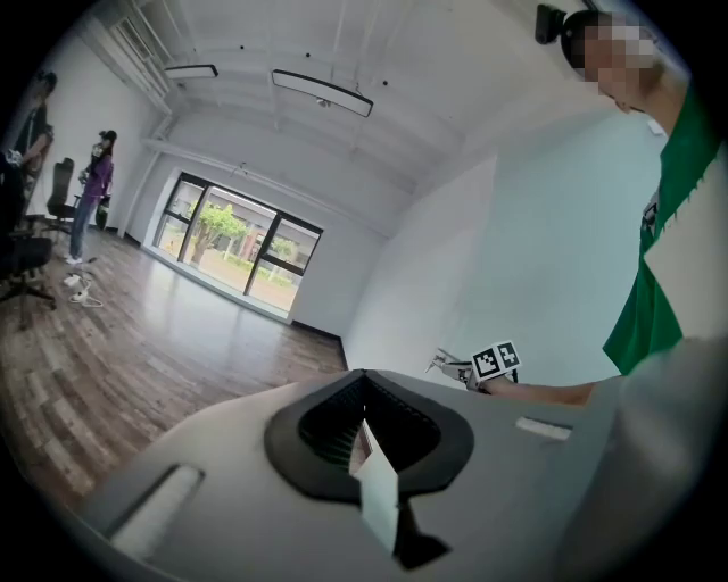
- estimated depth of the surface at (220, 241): 297 centimetres
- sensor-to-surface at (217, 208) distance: 288 centimetres
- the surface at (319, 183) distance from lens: 284 centimetres
